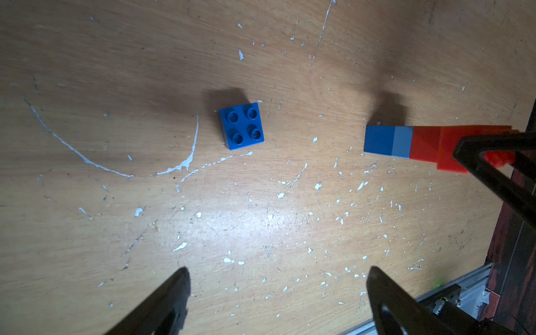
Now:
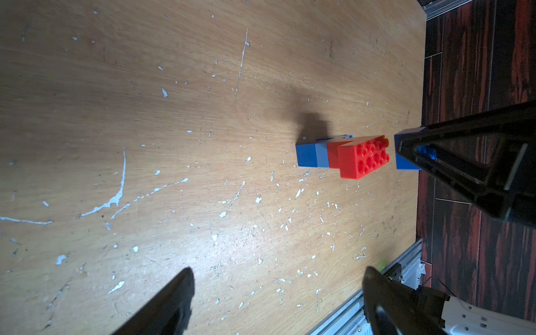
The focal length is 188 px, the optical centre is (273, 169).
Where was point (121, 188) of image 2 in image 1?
[192, 152]
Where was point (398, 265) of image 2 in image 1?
[457, 286]
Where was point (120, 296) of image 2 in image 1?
[182, 255]
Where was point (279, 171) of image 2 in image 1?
[345, 158]
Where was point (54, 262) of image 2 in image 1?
[133, 213]
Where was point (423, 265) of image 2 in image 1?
[487, 294]
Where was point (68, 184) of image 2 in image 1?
[148, 142]
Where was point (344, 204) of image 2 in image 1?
[409, 207]
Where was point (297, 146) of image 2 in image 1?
[371, 130]
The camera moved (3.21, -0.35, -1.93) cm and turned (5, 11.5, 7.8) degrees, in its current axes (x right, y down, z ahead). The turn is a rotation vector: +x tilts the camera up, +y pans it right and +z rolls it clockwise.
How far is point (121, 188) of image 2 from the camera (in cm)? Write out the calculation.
Match in image 1: (192, 152)
Lens distortion: small
Without the rotation = (192, 152) rotated by (-5, -11.5, -7.8) degrees = (142, 183)
Parallax in x = 142 - 121 = 21 px
Pixels from centre = 142 - 273 = -131 px
Depth = (focal length * move right - pixels from centre * move ahead) / parallax = (188 * 3.21 - (-131) * (-1.93)) / 21 = (603.48 - 252.83) / 21 = 350.65 / 21 = 16.7 cm
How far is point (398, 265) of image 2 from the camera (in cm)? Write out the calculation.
Match in image 1: (457, 286)
Lens distortion: small, but non-square pixels can throw off triangulation
Estimated depth ~ 56.2 cm
